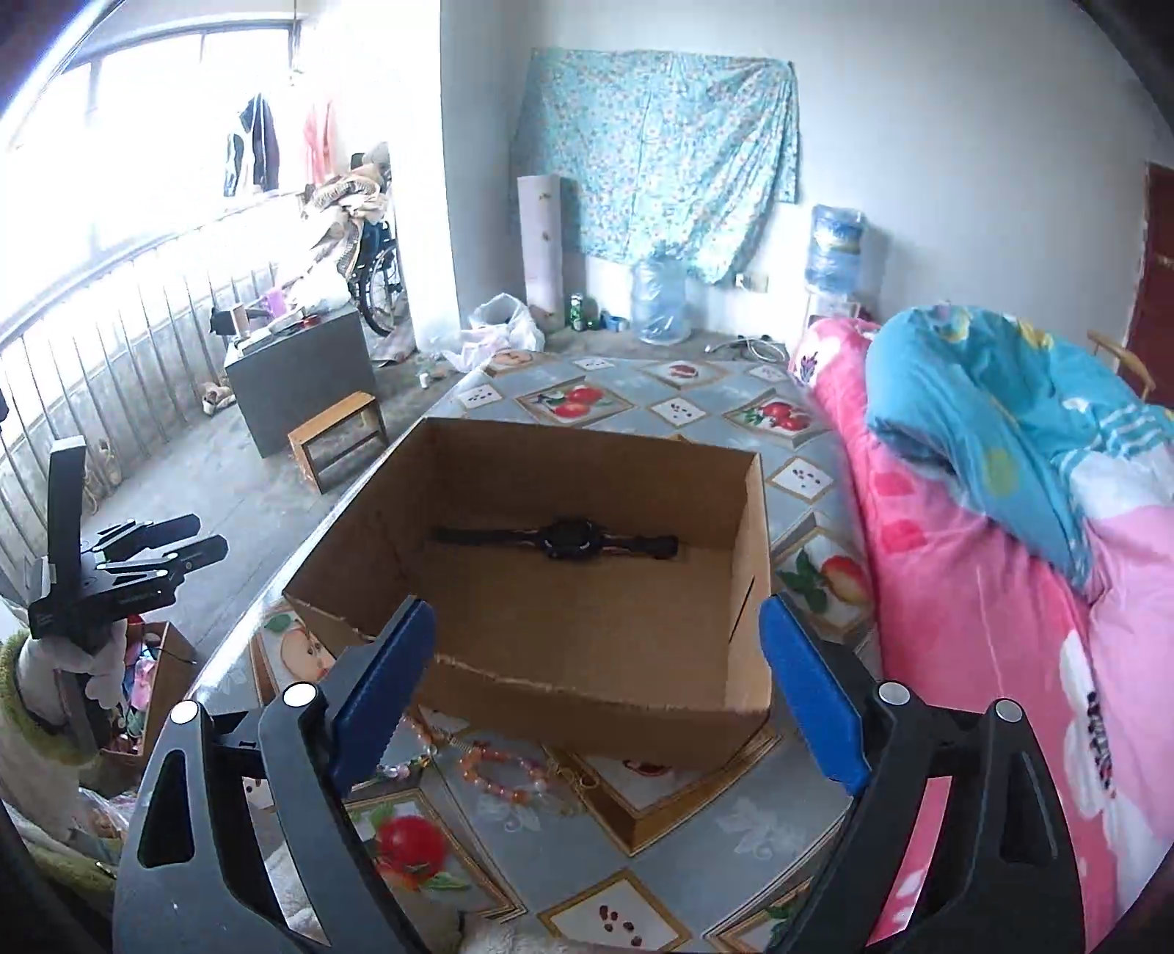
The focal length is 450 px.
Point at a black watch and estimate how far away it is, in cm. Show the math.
Pixel: (569, 541)
Edge pixels: (434, 539), (678, 539)
Size in pixels = 678 - 434 = 244 px
Actual size ~ 19.9 cm
Distance from the camera = focal length * actual size / size in pixels = 450 * 19.9 / 244 = 36.7 cm
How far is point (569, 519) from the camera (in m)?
0.36
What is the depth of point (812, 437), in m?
0.47
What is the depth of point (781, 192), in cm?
162.5
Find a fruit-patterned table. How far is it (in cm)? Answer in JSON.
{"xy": [661, 823], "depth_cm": 18.9}
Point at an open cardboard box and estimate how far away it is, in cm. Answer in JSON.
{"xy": [588, 698], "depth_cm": 17.0}
